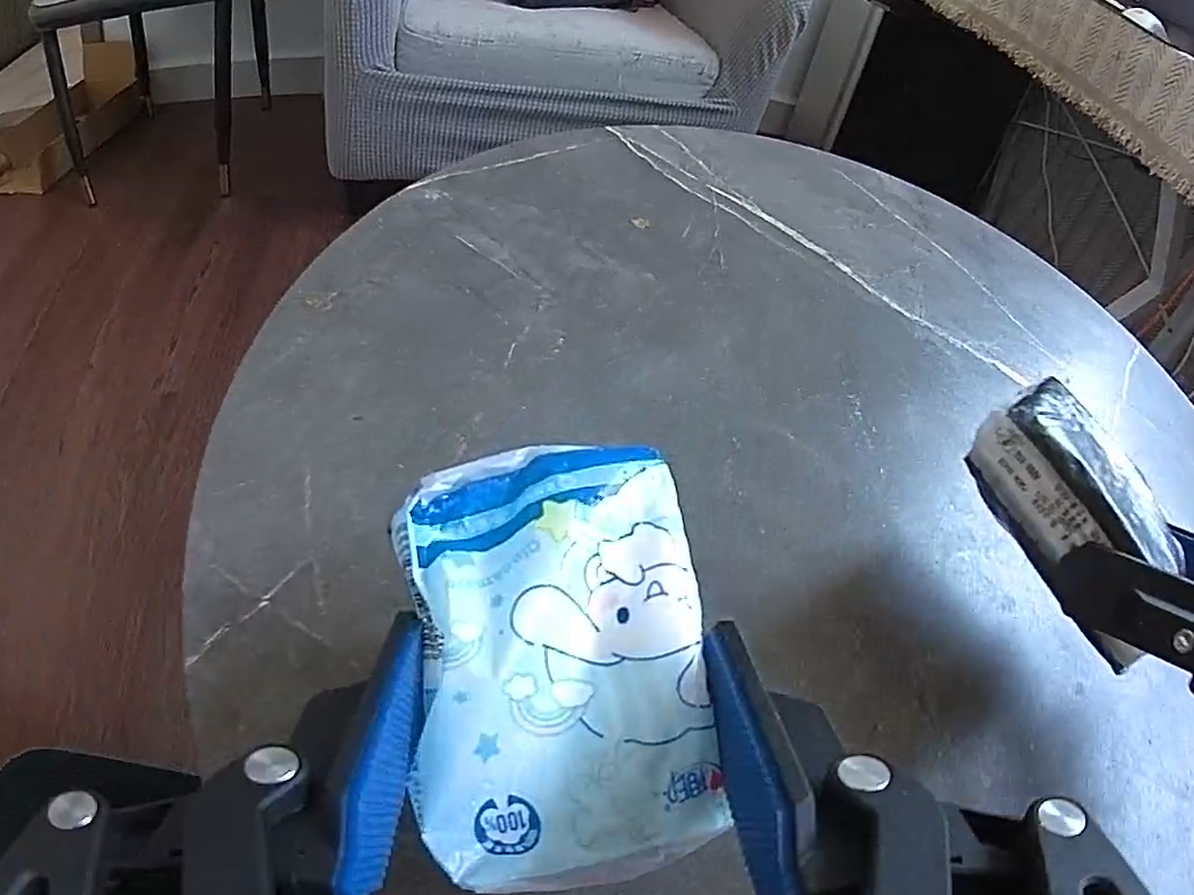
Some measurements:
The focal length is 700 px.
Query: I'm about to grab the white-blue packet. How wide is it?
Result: Just about 1.8 inches.
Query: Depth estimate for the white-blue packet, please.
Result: I'd say 4.0 inches.
